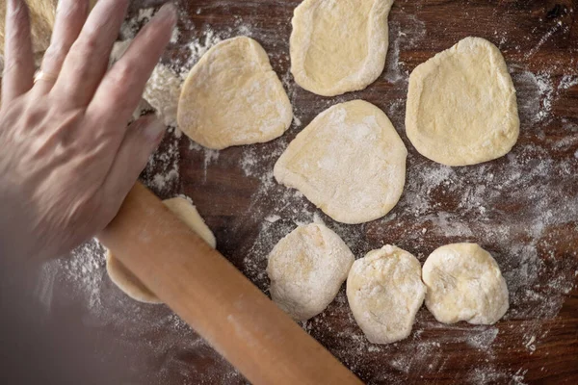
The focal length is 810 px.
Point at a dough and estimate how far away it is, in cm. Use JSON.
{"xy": [347, 163], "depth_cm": 56.9}
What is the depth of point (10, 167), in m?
0.490
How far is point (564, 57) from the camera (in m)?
0.565
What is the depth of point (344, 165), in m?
0.569
